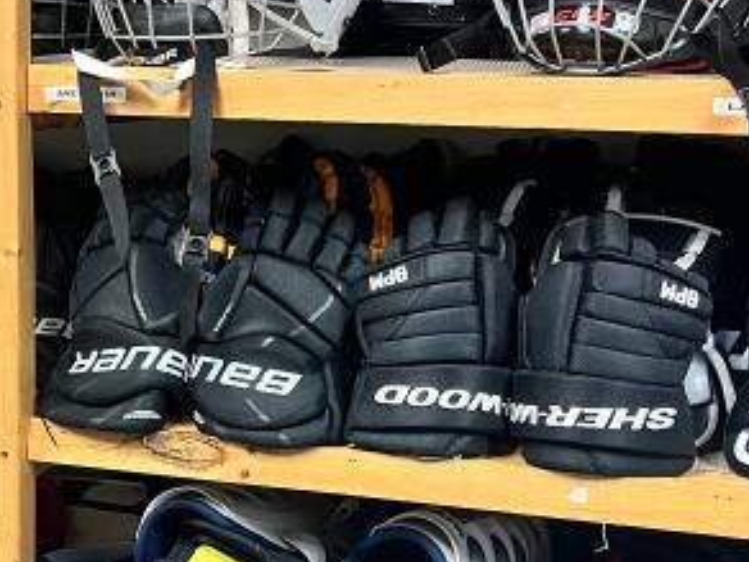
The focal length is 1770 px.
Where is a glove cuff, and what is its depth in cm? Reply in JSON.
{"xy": [601, 424], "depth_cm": 154.9}
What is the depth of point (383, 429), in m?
1.62
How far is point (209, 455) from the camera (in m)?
1.67
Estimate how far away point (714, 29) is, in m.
1.55
